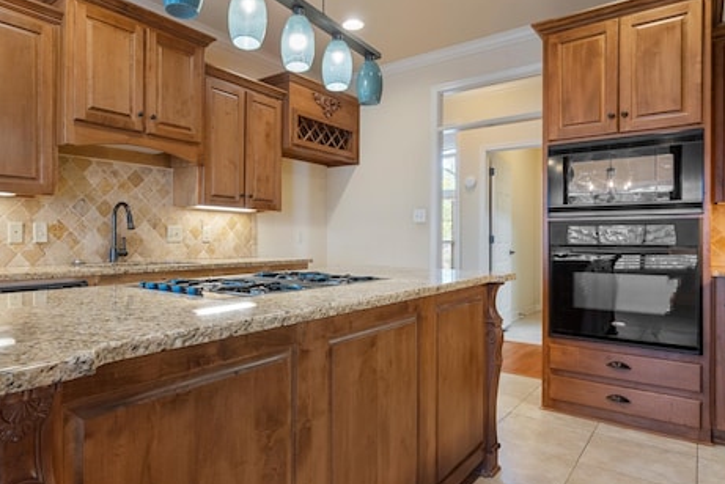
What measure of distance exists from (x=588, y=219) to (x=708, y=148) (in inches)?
26.0

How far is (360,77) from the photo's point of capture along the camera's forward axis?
2.17 metres

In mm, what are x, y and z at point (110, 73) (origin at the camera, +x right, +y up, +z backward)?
(-1406, 943, -2479)

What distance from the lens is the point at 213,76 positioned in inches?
125

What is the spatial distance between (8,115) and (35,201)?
0.56m

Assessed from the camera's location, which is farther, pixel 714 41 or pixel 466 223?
pixel 466 223

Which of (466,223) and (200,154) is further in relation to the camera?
(466,223)

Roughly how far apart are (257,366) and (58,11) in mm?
2382

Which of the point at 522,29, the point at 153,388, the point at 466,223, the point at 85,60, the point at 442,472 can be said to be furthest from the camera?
the point at 466,223

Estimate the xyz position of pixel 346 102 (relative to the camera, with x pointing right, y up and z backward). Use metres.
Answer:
(-0.16, 1.29, -4.36)

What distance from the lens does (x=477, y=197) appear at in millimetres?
5384

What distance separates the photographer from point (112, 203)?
2.90 metres

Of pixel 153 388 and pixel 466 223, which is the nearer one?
pixel 153 388

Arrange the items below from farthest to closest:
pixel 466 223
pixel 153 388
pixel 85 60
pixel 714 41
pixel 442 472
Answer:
pixel 466 223 > pixel 714 41 > pixel 85 60 > pixel 442 472 > pixel 153 388

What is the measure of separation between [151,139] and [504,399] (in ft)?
9.41

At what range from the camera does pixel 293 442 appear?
1167mm

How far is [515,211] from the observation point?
6104 mm

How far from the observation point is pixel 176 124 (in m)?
2.84

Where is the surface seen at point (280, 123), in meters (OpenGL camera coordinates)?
(-0.67, 0.96, -3.74)

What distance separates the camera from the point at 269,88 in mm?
3620

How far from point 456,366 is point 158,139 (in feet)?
7.02

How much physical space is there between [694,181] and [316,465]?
8.45ft

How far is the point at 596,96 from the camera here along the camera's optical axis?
2943 mm
